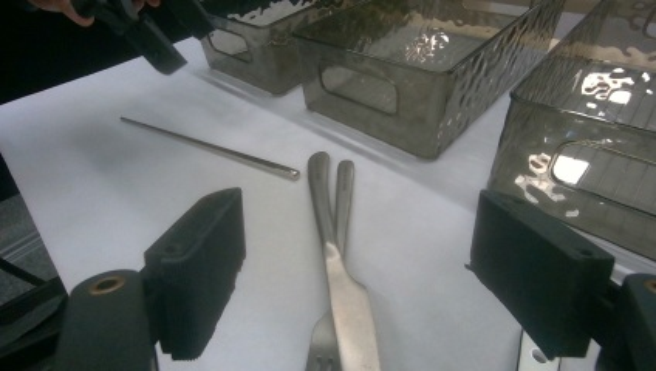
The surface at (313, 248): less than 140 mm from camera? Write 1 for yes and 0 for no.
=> 0
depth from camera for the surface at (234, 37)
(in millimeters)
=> The camera is 362 mm from the surface at (234, 37).
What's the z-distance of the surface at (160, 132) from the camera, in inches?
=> It's 13.6 in away.
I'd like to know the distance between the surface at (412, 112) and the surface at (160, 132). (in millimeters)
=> Approximately 254 mm.
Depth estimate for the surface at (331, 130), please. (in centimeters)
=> Maybe 31.8 cm.
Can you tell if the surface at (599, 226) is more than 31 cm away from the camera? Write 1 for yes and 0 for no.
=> 0
